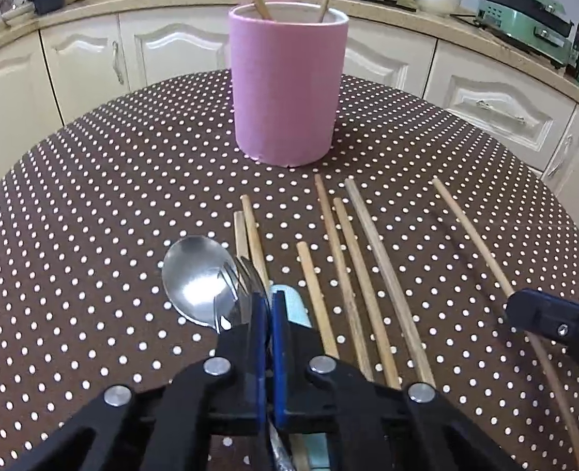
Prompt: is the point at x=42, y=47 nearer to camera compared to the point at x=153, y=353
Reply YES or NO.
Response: NO

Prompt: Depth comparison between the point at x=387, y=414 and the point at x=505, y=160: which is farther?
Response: The point at x=505, y=160

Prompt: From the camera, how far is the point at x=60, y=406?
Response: 4.1 inches

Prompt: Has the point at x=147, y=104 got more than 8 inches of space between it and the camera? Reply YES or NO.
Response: YES

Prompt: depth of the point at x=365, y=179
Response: 9.2 inches

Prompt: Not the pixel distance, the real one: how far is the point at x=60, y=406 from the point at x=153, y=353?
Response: 2.3 inches

